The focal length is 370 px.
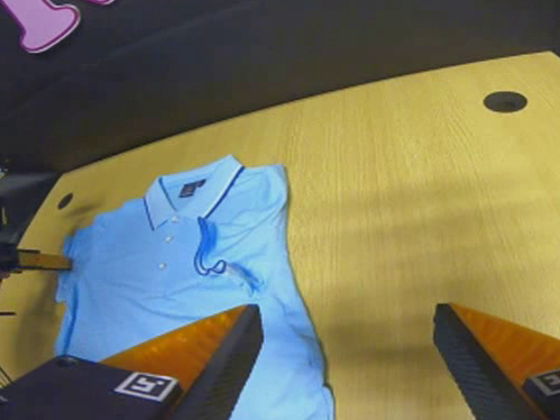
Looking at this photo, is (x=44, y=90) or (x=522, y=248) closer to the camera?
(x=522, y=248)

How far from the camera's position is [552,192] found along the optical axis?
0.285 meters

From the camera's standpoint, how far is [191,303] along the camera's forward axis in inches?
15.69

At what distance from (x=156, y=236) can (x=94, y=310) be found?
163 millimetres

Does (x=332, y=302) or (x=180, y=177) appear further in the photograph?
(x=180, y=177)

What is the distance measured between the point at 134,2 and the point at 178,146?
33.8 centimetres

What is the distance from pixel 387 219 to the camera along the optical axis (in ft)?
1.187

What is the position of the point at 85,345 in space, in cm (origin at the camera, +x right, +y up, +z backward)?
(-28.3, -22.2, -42.5)

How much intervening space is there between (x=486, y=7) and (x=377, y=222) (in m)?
0.389

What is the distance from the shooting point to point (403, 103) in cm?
47.0

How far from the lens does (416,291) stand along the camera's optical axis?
0.982 ft

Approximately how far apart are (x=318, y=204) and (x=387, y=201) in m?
0.084

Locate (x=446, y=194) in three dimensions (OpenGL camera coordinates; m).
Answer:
(0.174, 0.016, -0.347)

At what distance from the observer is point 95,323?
44.3 centimetres

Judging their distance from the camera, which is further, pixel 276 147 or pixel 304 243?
pixel 276 147

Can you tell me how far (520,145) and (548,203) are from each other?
0.098 m

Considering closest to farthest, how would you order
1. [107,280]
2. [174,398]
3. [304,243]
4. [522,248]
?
[174,398], [522,248], [304,243], [107,280]

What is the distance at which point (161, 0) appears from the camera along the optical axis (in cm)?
37.5

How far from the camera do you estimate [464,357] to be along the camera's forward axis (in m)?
0.102

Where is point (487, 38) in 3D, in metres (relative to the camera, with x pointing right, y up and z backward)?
(0.313, 0.298, -0.424)

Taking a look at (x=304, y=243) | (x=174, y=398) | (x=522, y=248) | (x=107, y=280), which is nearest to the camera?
(x=174, y=398)

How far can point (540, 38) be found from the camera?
1.311 ft

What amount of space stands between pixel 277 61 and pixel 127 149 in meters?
0.425
